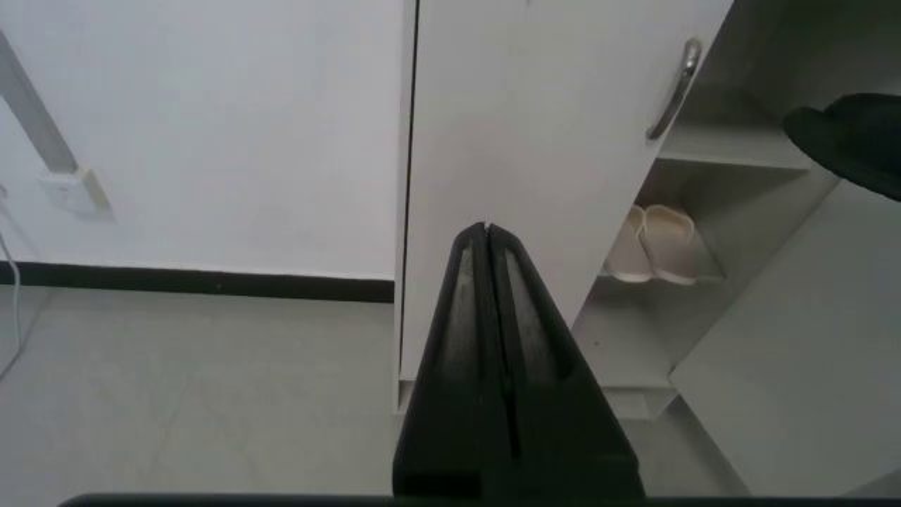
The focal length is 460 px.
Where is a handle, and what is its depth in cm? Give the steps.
Pixel: (693, 44)
Endpoints: (654, 140), (698, 40)
Size in the image = √((698 - 654)² + (140 - 40)²) = 109 px
Actual size ≈ 8.7 cm
Depth = focal length × actual size / size in the image = 460 × 8.7 / 109 = 36.7 cm
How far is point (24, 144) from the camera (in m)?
0.721
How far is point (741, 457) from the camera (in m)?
0.687
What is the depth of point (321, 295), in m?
0.971
